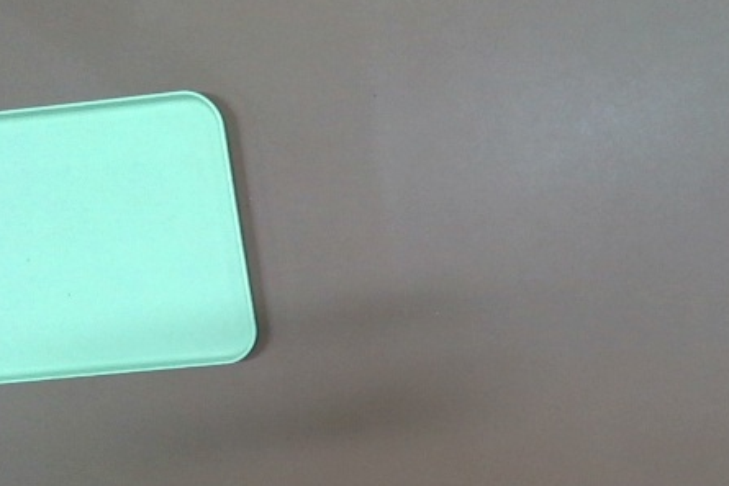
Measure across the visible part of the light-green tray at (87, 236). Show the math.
Physical size ≈ 26.7 cm
Opposite edges: (71, 104), (96, 373)
Apparent size = √((96 - 71)² + (373 - 104)²) = 270 px
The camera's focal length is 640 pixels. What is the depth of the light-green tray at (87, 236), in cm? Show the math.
Distance from the camera = focal length × physical size / apparent size = 640 × 26.7 / 270 = 63.3 cm
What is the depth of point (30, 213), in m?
0.62
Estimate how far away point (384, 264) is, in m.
0.63
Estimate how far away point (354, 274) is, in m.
0.63
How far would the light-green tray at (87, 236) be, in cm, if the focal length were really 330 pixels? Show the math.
Distance from the camera = focal length × physical size / apparent size = 330 × 26.7 / 270 = 32.6 cm
